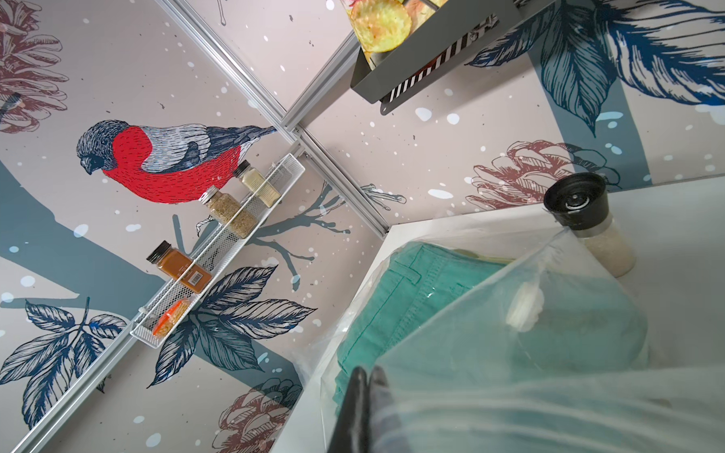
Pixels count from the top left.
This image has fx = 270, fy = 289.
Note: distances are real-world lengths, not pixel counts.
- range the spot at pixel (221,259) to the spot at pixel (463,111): 0.561 m.
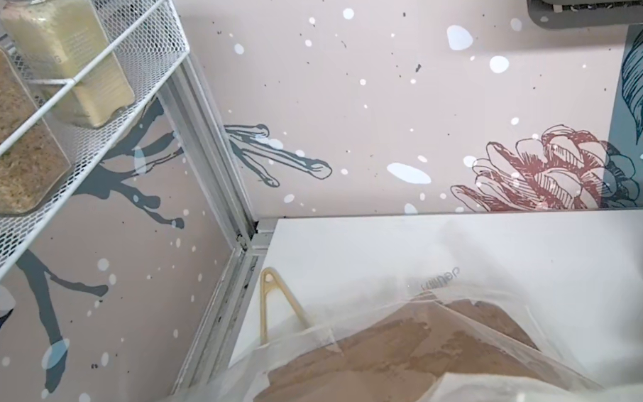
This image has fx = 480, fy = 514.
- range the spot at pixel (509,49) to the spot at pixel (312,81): 0.254 m.
